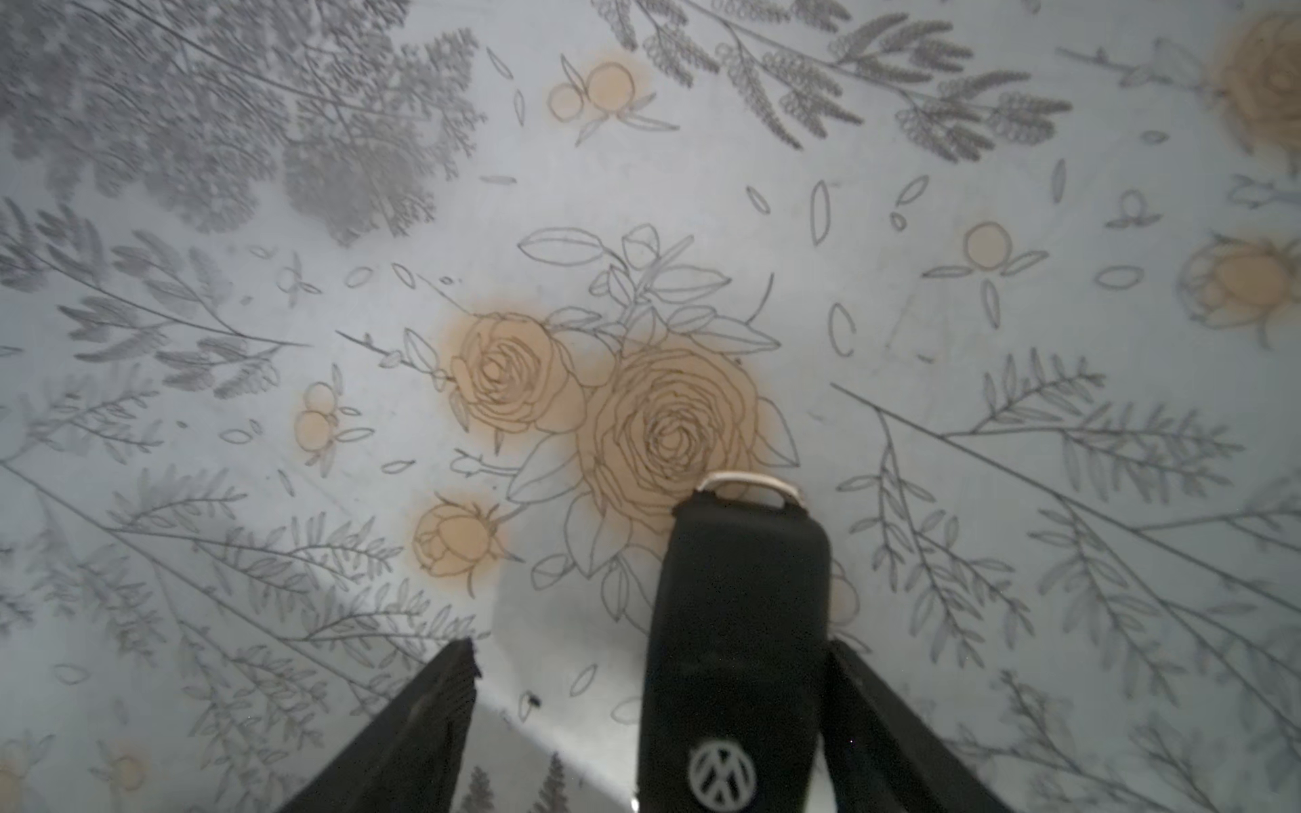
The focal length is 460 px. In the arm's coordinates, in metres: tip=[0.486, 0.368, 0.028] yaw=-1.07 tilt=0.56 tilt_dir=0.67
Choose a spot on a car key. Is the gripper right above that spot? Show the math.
Car key: pixel (738, 633)
Where the gripper would land: (646, 667)
Offset right in the picture ≈ 0.017 m
Offset up in the picture ≈ 0.013 m
Picture right, in the arm's axes = (cos(yaw), sin(yaw)) = (cos(-1.07), sin(-1.07)) = (0.480, -0.877)
Picture up, in the arm's axes = (-sin(yaw), cos(yaw)) = (0.877, 0.480)
Move = offset right × picture right + offset up × picture up = 0.017 × (0.480, -0.877) + 0.013 × (0.877, 0.480) = (0.020, -0.009) m
New position = tip + move = (0.486, 0.368) + (0.020, -0.009) = (0.506, 0.359) m
Length of the move = √(0.020² + (-0.009)²) = 0.022 m
Lined up (within 0.02 m)? 0.022 ≥ 0.02, so no
